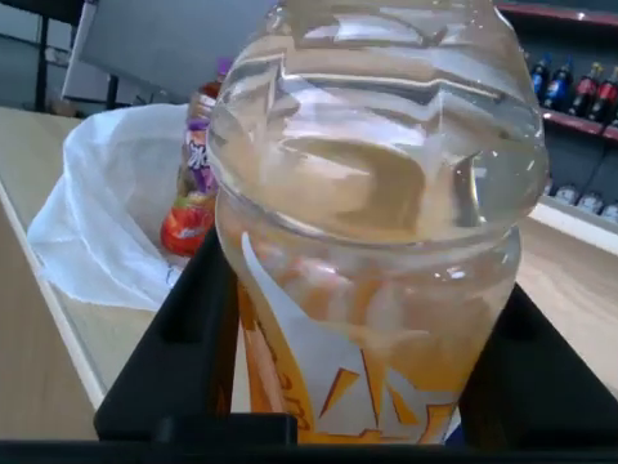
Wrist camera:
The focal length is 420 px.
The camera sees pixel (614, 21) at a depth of 1.47 meters.
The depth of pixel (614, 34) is 1.53 meters.
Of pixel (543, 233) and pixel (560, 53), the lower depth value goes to pixel (543, 233).
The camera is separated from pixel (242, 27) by 0.77 meters.
